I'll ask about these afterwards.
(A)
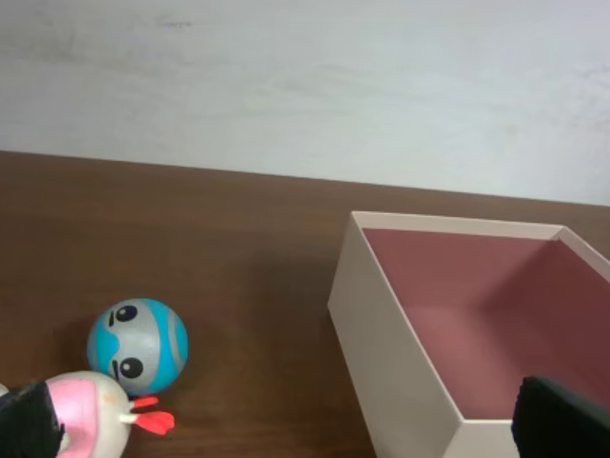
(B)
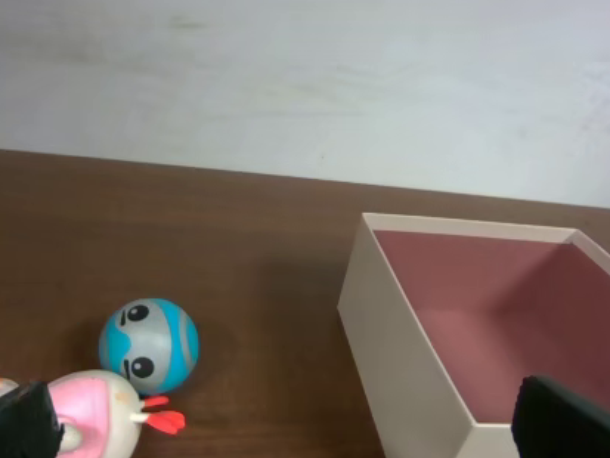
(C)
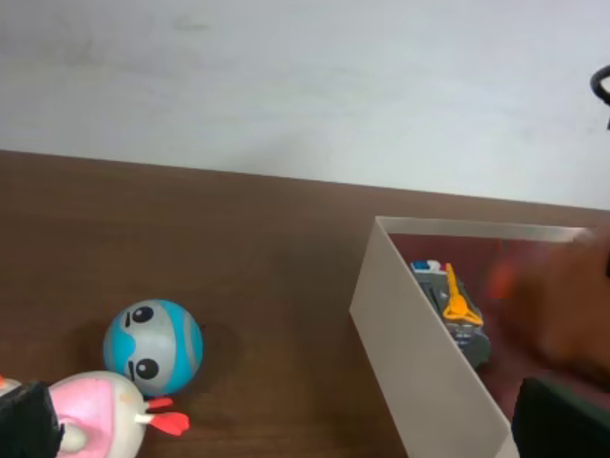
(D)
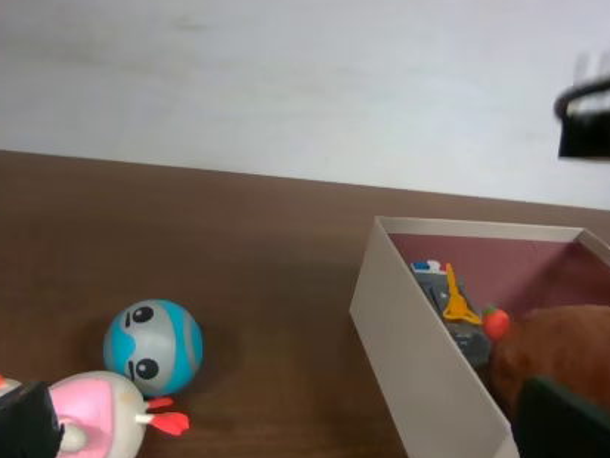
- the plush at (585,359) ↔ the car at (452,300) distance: 0.088 m
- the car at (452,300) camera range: 0.348 m
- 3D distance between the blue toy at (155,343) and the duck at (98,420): 0.052 m
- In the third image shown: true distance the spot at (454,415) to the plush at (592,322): 0.137 m
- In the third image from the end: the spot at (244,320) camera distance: 0.377 m
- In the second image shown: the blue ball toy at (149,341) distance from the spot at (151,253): 0.177 m
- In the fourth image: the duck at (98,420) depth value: 0.228 m
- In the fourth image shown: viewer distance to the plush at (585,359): 0.299 m
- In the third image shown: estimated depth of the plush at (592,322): 0.314 m
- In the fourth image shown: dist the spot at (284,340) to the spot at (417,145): 0.376 m
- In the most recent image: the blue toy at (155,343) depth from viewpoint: 0.268 m
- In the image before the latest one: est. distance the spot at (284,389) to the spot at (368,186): 0.384 m
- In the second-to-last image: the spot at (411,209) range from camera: 0.615 m
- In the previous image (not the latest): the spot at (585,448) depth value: 0.075 m
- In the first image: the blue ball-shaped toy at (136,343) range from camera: 0.265 m
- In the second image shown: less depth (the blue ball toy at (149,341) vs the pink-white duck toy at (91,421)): the pink-white duck toy
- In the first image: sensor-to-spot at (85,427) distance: 0.225 m
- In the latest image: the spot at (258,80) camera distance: 0.572 m
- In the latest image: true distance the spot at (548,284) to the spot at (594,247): 0.049 m
